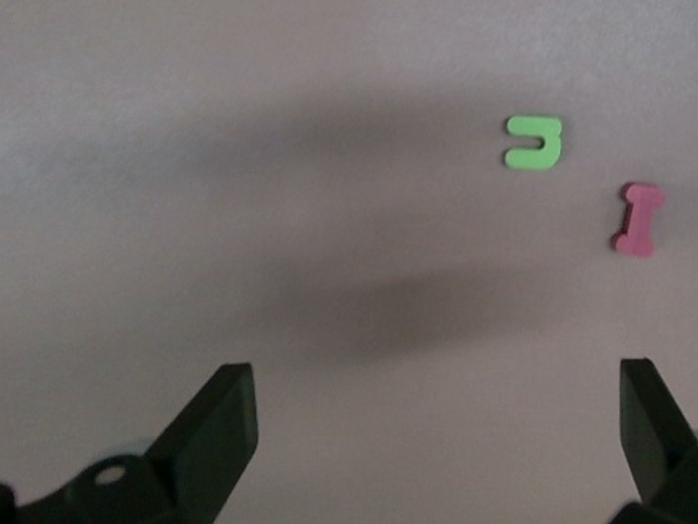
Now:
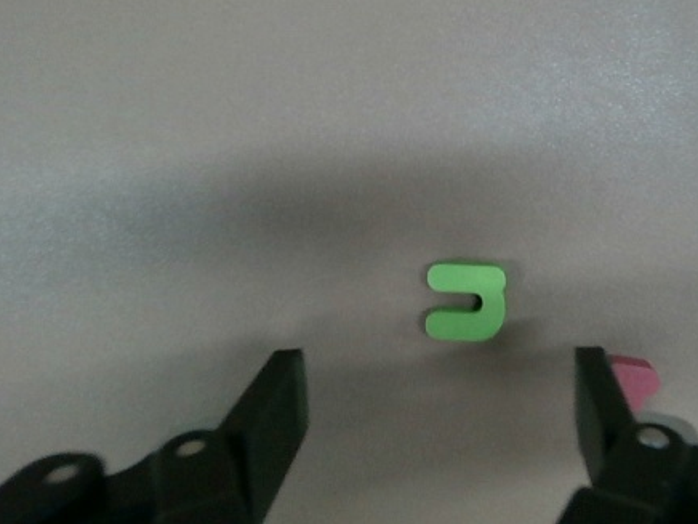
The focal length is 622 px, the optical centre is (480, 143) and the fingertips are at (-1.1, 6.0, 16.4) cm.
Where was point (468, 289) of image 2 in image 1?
[535, 133]
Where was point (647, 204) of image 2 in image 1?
[662, 77]
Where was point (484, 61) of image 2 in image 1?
out of view
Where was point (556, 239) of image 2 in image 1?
[597, 100]
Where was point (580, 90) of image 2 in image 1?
out of view
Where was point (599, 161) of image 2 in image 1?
[628, 45]
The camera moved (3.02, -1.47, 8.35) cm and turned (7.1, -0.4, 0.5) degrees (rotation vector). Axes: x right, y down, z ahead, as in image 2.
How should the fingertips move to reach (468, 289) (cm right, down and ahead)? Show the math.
Same point in image 1: (535, 133)
Lens distortion: small
With the camera's turn undone = (535, 133) rotated by (-7.1, 0.4, -0.5) degrees = (540, 210)
Shift in y = 210 − 289 = -79 px
Pixels from centre = 210 − 143 = 67 px
Depth = (focal length × move down − pixels from centre × move ahead) / shift = (622 × (-1.47) − 67 × 8.35) / (-79) = (-914.34 − 559.45) / (-79) = -1473.79 / (-79) = 18.7 cm
Right of the camera = (x − centre x) × depth / focal length = (468 − 480) × 18.7 / 622 = -0.4 cm
Down from the camera = (y − centre y) × depth / focal length = (289 − 143) × 18.7 / 622 = 4.4 cm
From the fingertips = (right, down, depth) − fingertips = (-0.4, 4.4, 18.7) − (-1.1, 6.0, 16.4) = (0.7, -1.6, 2.3) cm
Is that point where the fingertips would close? no
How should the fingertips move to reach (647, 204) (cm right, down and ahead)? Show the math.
Same point in image 1: (662, 77)
Lens distortion: small
With the camera's turn undone = (662, 77) rotated by (-7.1, 0.4, -0.5) degrees = (665, 153)
Shift in y = 153 − 204 = -51 px
Pixels from centre = 153 − 143 = 10 px
Depth = (focal length × move down − pixels from centre × move ahead) / shift = (622 × (-1.47) − 10 × 8.35) / (-51) = (-914.34 − 83.5) / (-51) = -997.84 / (-51) = 19.6 cm
Right of the camera = (x − centre x) × depth / focal length = (647 − 480) × 19.6 / 622 = 5.3 cm
Down from the camera = (y − centre y) × depth / focal length = (204 − 143) × 19.6 / 622 = 1.9 cm
From the fingertips = (right, down, depth) − fingertips = (5.3, 1.9, 19.6) − (-1.1, 6.0, 16.4) = (6.4, -4.1, 3.2) cm
Is that point where the fingertips would close? no
